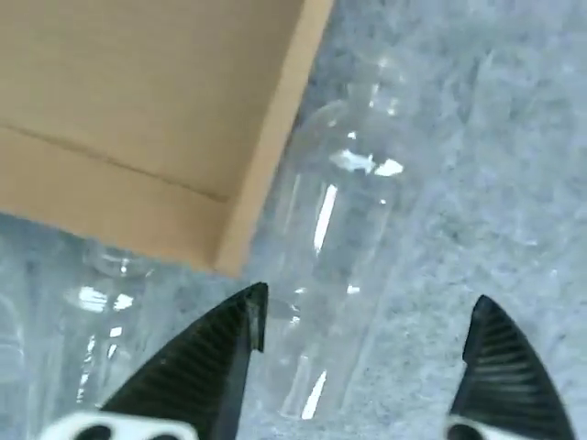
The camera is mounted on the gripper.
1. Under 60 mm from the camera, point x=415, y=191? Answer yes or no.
No.
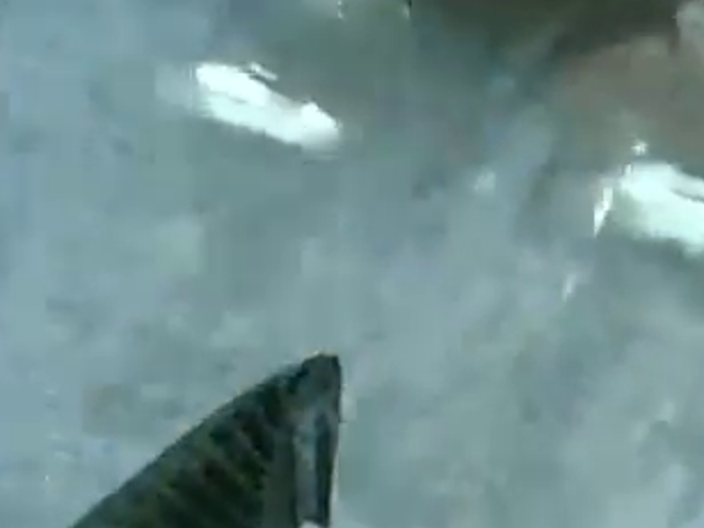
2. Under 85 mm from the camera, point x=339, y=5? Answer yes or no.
No.
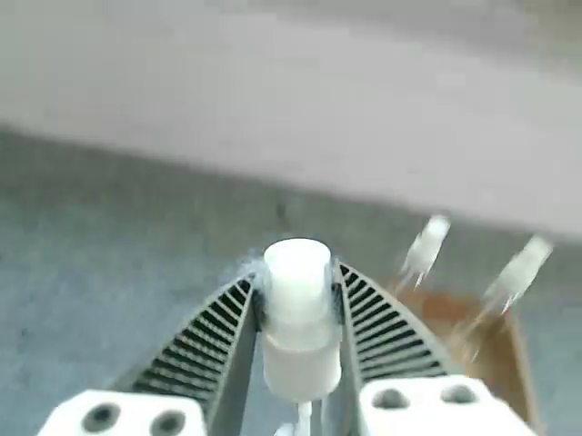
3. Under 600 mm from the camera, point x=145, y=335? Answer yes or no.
Yes.
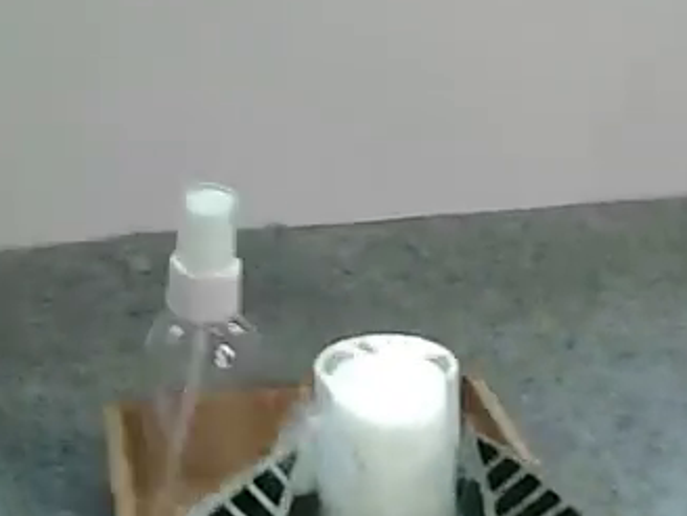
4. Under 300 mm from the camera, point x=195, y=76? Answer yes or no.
No.
